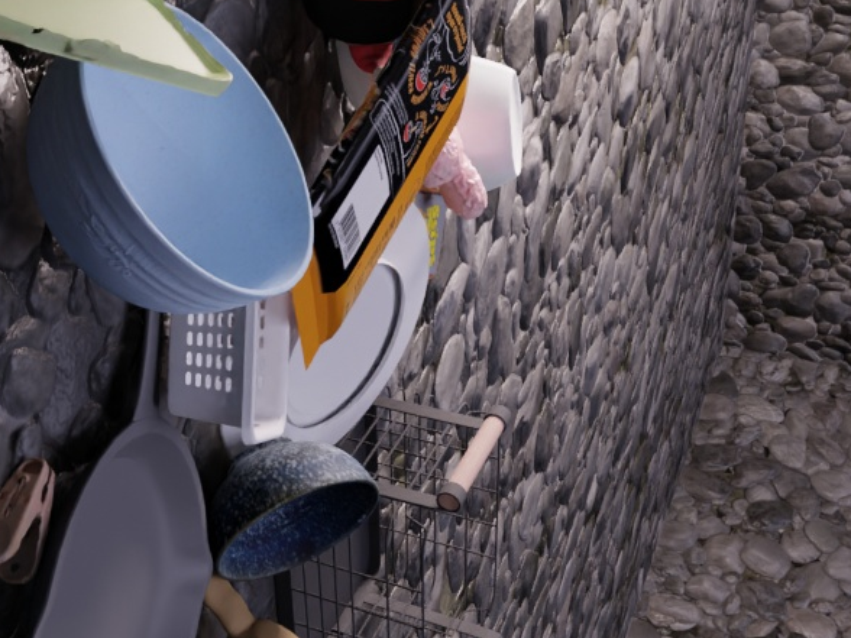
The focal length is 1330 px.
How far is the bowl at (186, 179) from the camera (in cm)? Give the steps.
Edges: (171, 8), (169, 313)
Real span ≈ 13.8 cm
Apparent span = √((171 - 169)² + (313 - 8)²) = 305 px
Depth = focal length · real span / apparent span = 1330 · 13.8 / 305 = 60.2 cm
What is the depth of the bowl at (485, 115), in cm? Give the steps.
Edges: (487, 59), (486, 189)
Real span ≈ 10.1 cm
Apparent span = √((487 - 486)² + (189 - 59)²) = 130 px
Depth = focal length · real span / apparent span = 1330 · 10.1 / 130 = 103.3 cm
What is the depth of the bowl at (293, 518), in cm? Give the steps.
Edges: (209, 508), (374, 507)
Real span ≈ 10.4 cm
Apparent span = √((374 - 209)² + (508 - 507)²) = 165 px
Depth = focal length · real span / apparent span = 1330 · 10.4 / 165 = 83.8 cm
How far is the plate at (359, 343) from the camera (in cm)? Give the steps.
Edges: (421, 196), (284, 436)
Real span ≈ 18.1 cm
Apparent span = √((421 - 284)² + (436 - 196)²) = 276 px
Depth = focal length · real span / apparent span = 1330 · 18.1 / 276 = 87.2 cm
